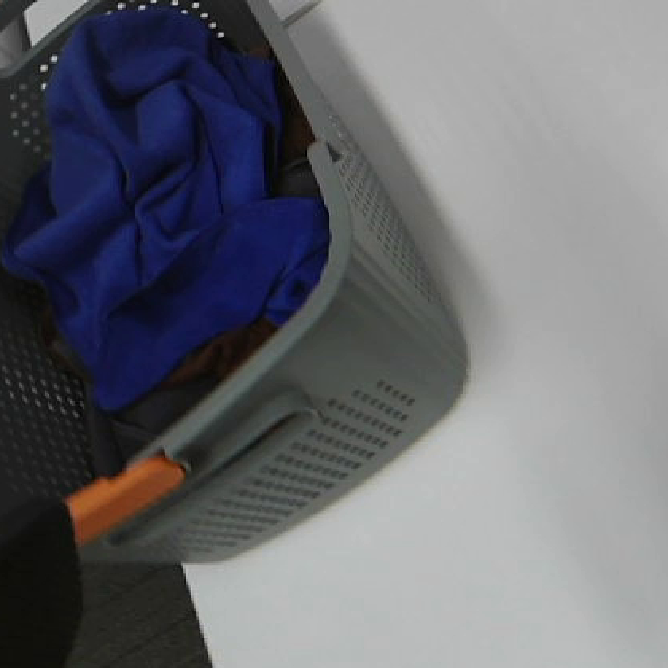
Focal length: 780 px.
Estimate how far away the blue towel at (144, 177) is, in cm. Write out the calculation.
Physical size ~ 22.5 cm
Edges: (71, 37), (225, 330)
Size in pixels = sqrt((225 - 71)**2 + (330 - 37)**2) = 331 px
Distance from the camera = focal length * physical size / size in pixels = 780 * 22.5 / 331 = 53.0 cm
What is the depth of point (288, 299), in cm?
49.1
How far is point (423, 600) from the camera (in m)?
0.451
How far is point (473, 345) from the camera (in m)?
0.486
